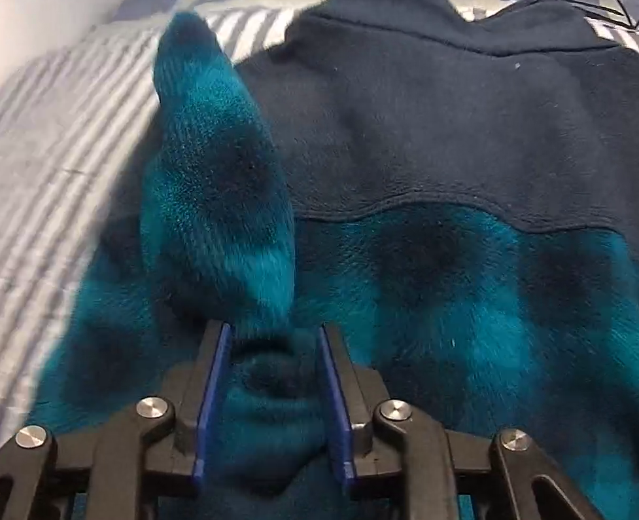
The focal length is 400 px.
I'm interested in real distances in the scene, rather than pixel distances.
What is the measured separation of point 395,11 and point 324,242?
156 millimetres

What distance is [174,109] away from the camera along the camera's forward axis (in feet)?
0.410

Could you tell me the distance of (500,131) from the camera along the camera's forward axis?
0.490 feet

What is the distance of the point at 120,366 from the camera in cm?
12.4

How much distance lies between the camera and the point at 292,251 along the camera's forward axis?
13.4 cm

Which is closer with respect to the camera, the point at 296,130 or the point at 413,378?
the point at 413,378

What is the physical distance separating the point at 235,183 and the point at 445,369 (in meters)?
0.086

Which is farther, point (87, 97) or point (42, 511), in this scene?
point (87, 97)

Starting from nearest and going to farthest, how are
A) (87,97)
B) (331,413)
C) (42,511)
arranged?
(42,511)
(331,413)
(87,97)

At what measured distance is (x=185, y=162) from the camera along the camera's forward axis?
0.120m

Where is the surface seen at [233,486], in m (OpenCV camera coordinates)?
(-0.022, 0.065, 0.100)

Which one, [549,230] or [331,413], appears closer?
[331,413]

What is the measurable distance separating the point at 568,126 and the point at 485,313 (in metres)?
0.098

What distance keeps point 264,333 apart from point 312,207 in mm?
52

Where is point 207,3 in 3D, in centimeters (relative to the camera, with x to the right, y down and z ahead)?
(-10.4, -25.1, 32.4)

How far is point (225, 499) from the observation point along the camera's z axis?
0.098 metres

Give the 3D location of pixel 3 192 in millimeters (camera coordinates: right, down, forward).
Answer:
(-217, -43, 211)

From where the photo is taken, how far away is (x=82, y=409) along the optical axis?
0.118m

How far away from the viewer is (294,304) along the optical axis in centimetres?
13.5

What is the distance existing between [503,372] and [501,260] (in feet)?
0.118

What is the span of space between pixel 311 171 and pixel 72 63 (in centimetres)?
30.1

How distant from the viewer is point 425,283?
4.95 inches

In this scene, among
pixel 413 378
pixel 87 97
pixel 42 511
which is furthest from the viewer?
pixel 87 97
